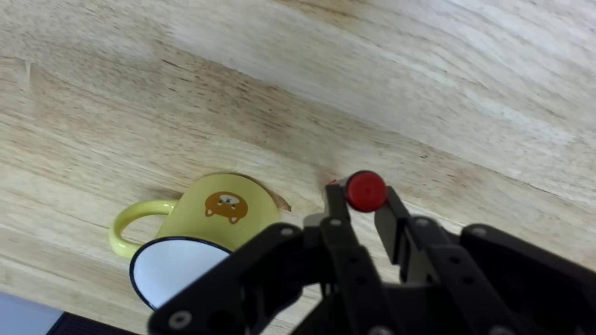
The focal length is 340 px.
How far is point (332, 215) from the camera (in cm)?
13.5
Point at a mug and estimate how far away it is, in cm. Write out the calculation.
Pixel: (224, 210)
Endpoints: (129, 267), (250, 179)
Size in pixels = sqrt((250 - 129)**2 + (267 - 179)**2) = 150 px
Actual size ~ 10.6 cm
Depth = focal length * actual size / size in pixels = 340 * 10.6 / 150 = 24.0 cm
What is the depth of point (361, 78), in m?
0.235
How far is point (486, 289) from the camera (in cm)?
8.6
